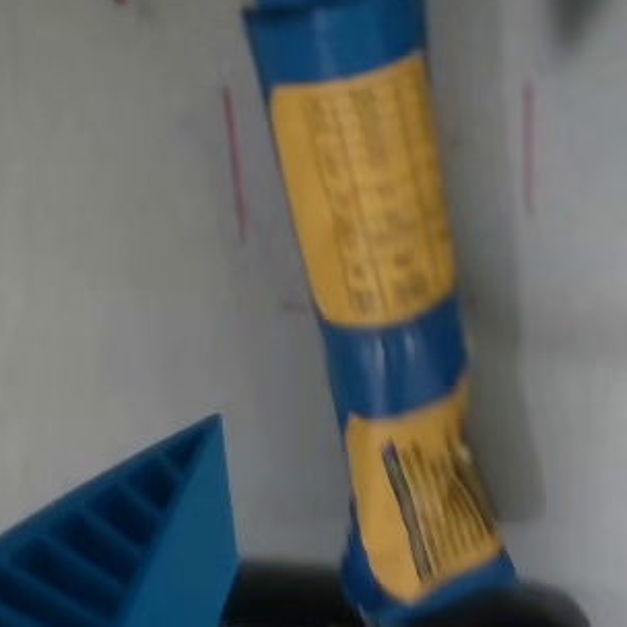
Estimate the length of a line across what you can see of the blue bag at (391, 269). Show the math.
True size: about 3.1 cm
Opposite edges: (309, 284), (453, 258)
Size in the image = sqrt((453 - 309)^2 + (284 - 258)^2) = 146 px
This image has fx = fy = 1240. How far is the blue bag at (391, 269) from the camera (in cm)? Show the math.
Depth = focal length * true size / size in the image = 1240 * 3.1 / 146 = 26.3 cm
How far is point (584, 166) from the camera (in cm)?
28.0
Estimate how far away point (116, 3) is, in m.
0.26
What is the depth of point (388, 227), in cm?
24.8
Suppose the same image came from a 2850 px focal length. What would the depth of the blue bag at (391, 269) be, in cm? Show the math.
Depth = focal length * true size / size in the image = 2850 * 3.1 / 146 = 60.5 cm
